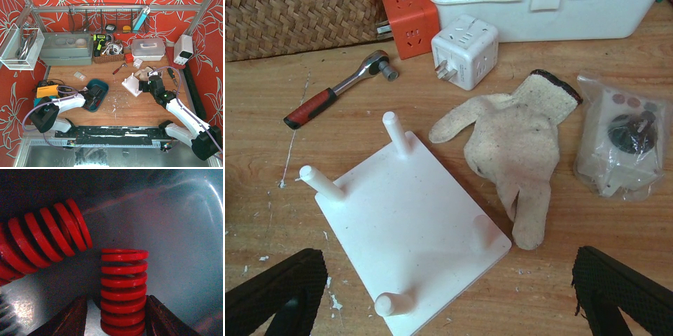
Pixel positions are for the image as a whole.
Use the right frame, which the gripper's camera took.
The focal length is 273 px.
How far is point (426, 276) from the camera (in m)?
0.226
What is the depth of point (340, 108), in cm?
34.1
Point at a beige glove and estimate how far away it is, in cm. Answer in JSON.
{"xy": [519, 147], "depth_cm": 26.3}
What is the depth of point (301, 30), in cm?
35.4
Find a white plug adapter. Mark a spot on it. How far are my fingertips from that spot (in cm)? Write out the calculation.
Where the fingertips would meet: at (449, 260), depth ≈ 9.6 cm
White plug adapter: at (464, 42), depth ≈ 29.0 cm
Forward = object depth - fingertip depth = 29.0 - 9.6 = 19.4 cm
Right of the fingertips ≈ 1.8 cm
Down from the fingertips ≈ -16.6 cm
Total distance = √(forward² + right² + down²) = √(19.4² + 1.8² + (-16.6)²) = 25.6 cm
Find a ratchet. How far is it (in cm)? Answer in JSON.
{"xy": [330, 94], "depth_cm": 32.9}
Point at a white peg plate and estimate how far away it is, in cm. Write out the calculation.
Pixel: (414, 224)
Edges: (349, 258), (448, 173)
Size in the image = √((448 - 349)² + (258 - 173)²) = 130 px
Actual size ≈ 11.9 cm
Depth = focal length · actual size / size in the image = 273 · 11.9 / 130 = 25.0 cm
